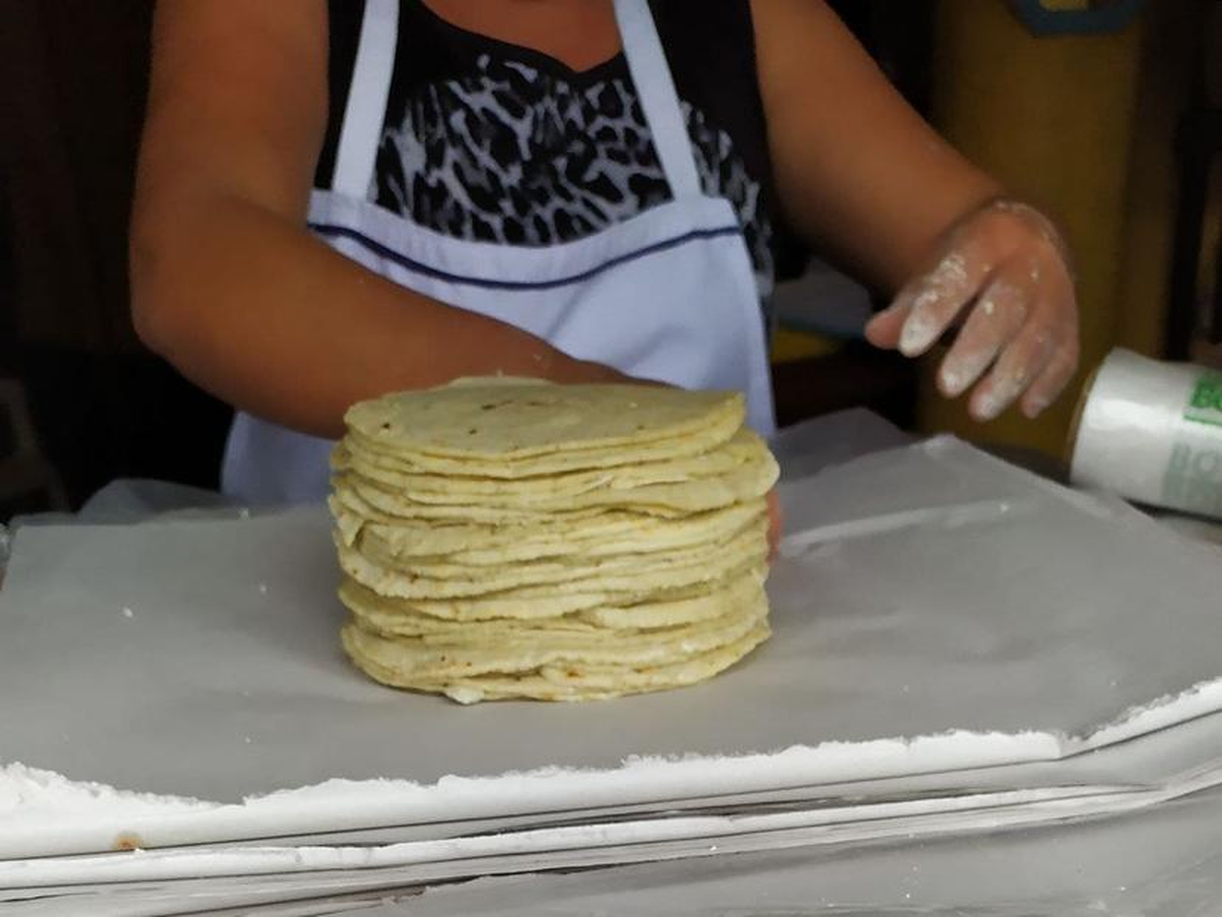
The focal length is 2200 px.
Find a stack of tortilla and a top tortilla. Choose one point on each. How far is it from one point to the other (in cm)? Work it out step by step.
Stack of tortilla: pixel (552, 538), depth ≈ 77.7 cm
Top tortilla: pixel (545, 421), depth ≈ 81.2 cm
Gap across the image ≈ 4.2 cm
Depth gap = 81.2 - 77.7 = 3.5 cm
Distance = sqrt(gap across the image^2 + depth gap^2) = sqrt(4.2^2 + 3.5^2) = 5.5 cm
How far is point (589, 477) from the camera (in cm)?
77.9
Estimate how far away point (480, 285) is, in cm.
106.3
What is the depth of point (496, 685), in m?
0.788
